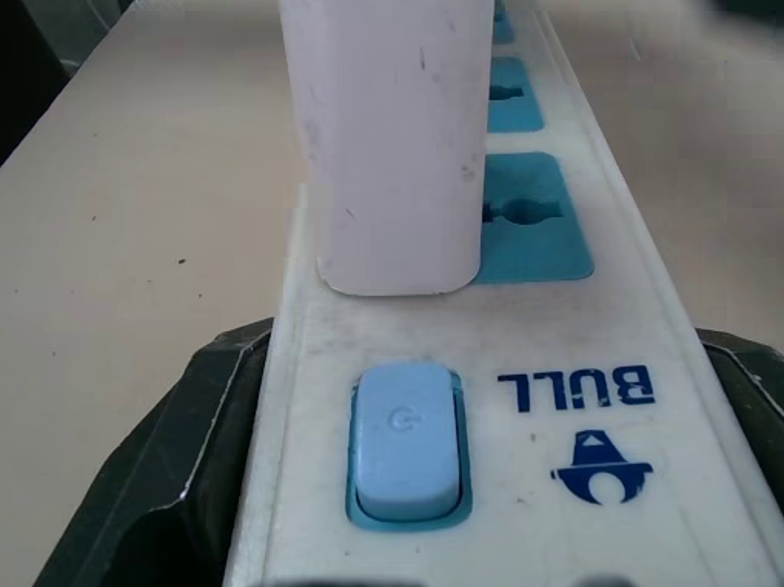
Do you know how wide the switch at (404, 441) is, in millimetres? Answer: 11 mm
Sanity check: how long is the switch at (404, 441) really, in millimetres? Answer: 17 mm
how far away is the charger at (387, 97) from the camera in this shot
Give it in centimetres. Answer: 6.7 cm
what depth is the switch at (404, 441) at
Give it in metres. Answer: 0.064 m
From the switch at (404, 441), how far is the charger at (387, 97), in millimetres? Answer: 37 mm
